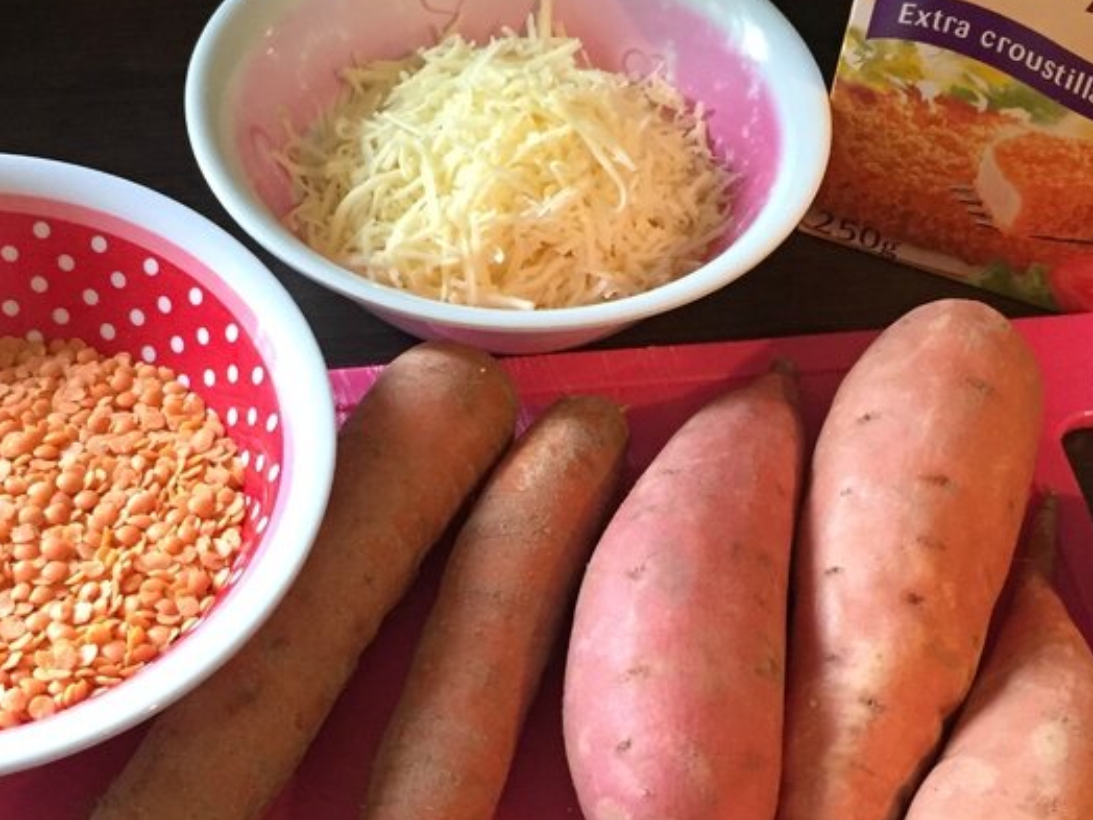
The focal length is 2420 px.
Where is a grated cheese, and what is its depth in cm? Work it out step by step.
Position in the image: (507, 174)
Edges: (282, 161), (729, 186)
Size in pixels = sqrt((729 - 282)**2 + (186 - 161)**2) = 448 px
True size ~ 10.4 cm
Depth = focal length * true size / size in pixels = 2420 * 10.4 / 448 = 56.2 cm
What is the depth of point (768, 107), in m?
0.570
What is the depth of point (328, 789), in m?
0.504
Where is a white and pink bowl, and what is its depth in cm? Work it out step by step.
Position in the image: (480, 1)
Edges: (192, 57), (824, 94)
Size in pixels = sqrt((824 - 192)**2 + (94 - 57)**2) = 633 px
True size ~ 15.2 cm
Depth = focal length * true size / size in pixels = 2420 * 15.2 / 633 = 58.1 cm
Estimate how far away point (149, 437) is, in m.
0.522
